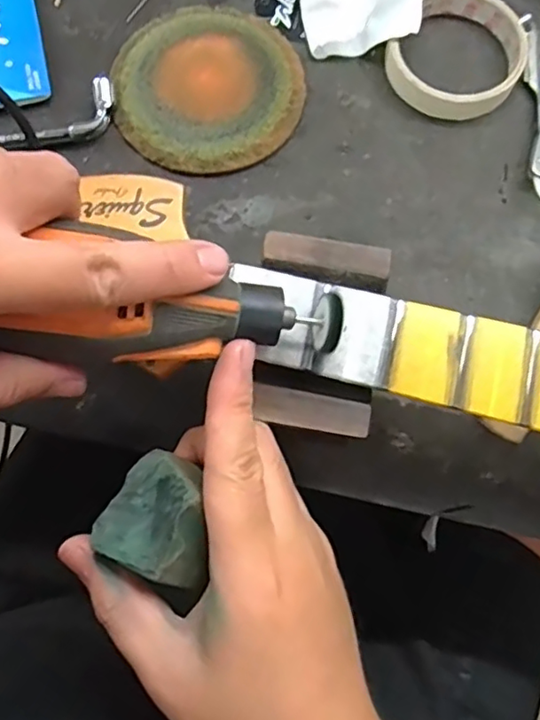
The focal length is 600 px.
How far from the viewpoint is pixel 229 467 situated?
232mm

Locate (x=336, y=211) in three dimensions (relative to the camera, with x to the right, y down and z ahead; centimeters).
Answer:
(4.0, -9.0, 35.6)

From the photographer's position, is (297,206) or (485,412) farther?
(297,206)

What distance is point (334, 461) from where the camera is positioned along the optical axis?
0.33 m

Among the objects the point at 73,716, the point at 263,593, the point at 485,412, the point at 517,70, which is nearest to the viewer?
the point at 263,593

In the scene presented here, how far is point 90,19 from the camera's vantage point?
0.38 m

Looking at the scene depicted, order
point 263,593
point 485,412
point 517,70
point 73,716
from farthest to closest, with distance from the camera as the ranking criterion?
point 517,70 → point 73,716 → point 485,412 → point 263,593

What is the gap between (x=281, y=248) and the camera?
0.950ft

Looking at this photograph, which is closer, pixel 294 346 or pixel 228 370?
pixel 228 370

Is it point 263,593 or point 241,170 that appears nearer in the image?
point 263,593

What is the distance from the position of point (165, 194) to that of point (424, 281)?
15.7 centimetres

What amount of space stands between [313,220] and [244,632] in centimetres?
22.7

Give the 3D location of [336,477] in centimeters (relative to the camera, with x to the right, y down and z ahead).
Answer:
(3.6, 6.3, 32.6)

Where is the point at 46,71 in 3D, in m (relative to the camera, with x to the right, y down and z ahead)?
(-0.142, -0.184, 0.368)

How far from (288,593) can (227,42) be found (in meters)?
0.32

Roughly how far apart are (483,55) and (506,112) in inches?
1.83

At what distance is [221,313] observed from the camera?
0.23 meters

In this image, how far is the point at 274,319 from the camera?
0.24 metres

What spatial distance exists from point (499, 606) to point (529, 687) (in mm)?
71

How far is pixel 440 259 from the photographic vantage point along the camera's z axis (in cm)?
35.0

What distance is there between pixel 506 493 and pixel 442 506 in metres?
0.03

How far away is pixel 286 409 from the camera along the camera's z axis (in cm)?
27.4

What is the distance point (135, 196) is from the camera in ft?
0.95
